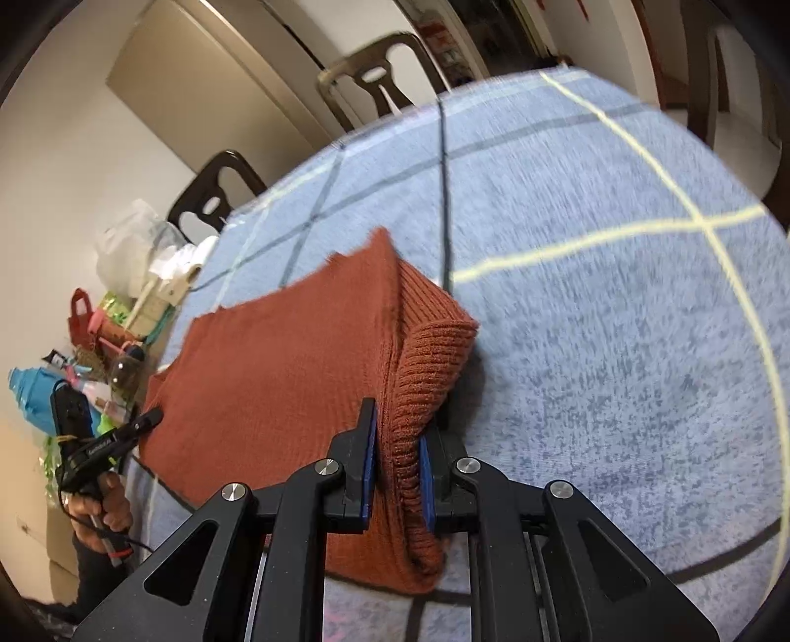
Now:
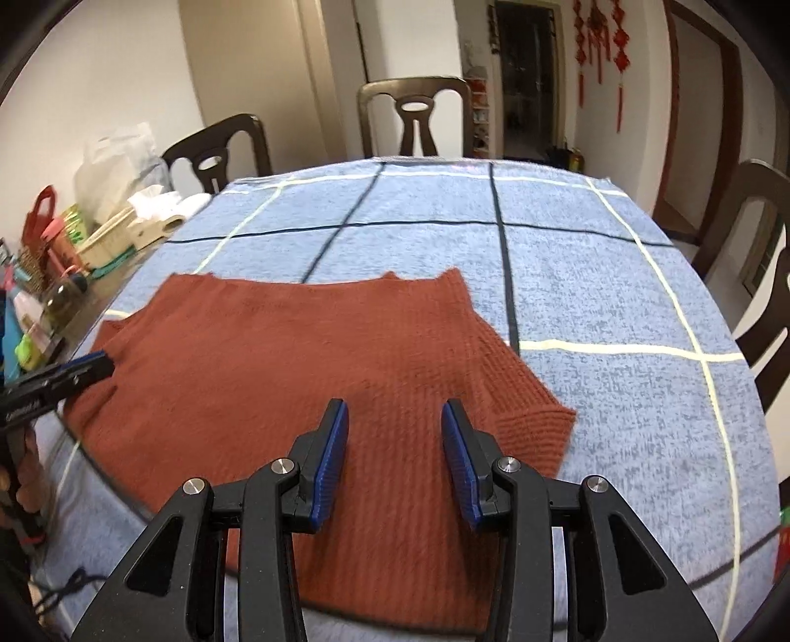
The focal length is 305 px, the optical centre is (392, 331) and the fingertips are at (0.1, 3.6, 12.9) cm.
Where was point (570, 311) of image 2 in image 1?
[512, 221]
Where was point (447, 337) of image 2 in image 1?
[373, 295]
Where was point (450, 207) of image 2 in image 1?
[399, 163]
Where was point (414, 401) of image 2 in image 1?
[349, 362]
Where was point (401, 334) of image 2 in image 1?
[340, 308]
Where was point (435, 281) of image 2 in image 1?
[366, 247]
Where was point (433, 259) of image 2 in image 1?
[379, 222]
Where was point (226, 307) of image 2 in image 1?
[230, 332]
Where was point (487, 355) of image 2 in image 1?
[405, 300]
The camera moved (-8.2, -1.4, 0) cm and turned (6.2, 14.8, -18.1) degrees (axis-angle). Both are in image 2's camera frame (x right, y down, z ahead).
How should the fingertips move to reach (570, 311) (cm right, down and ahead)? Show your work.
Same point in image 1: (512, 221)
Lens distortion: too large to triangulate
Depth ≈ 18.6 cm
Right of the camera ≈ 12.4 cm
Down from the camera ≈ -1.4 cm
Offset = (right, down, depth) - fingertips = (12.4, -1.4, 18.6) - (0.1, 3.6, 12.9) = (12.3, -5.0, 5.7) cm
Between the fingers? no
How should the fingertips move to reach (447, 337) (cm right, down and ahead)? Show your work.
Same point in image 1: (373, 295)
Lens distortion: small
Corrected for the turn = (373, 295) rotated by (-6.2, -14.8, 18.1) degrees = (300, 310)
Parallax in x = 300 - 447 = -147 px
Pixels from centre = 300 - 392 = -92 px
Depth = (focal length × move right - pixels from centre × move ahead) / parallax = (305 × (-8.2) - (-92) × 0) / (-147) = (-2501 - 0) / (-147) = -2501 / (-147) = 17.0 cm
Right of the camera = (x - centre x) × depth / focal length = (447 - 392) × 17.0 / 305 = 3.1 cm
Down from the camera = (y - centre y) × depth / focal length = (337 - 331) × 17.0 / 305 = 0.3 cm
Offset = (right, down, depth) - fingertips = (3.1, 0.3, 17.0) - (0.1, 3.6, 12.9) = (3.0, -3.3, 4.1) cm
Between the fingers? no
